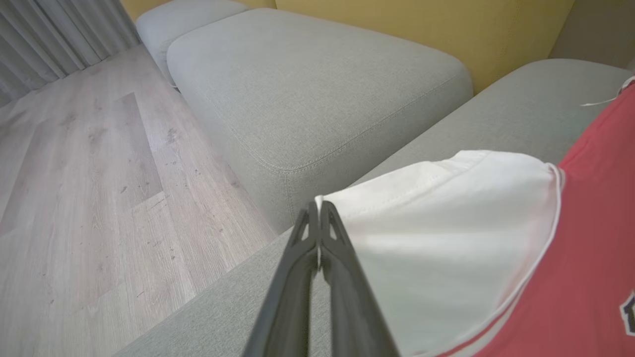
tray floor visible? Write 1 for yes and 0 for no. 0
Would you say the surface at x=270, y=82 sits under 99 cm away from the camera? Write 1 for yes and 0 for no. 1
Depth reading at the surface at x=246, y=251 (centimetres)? 70.5 cm.
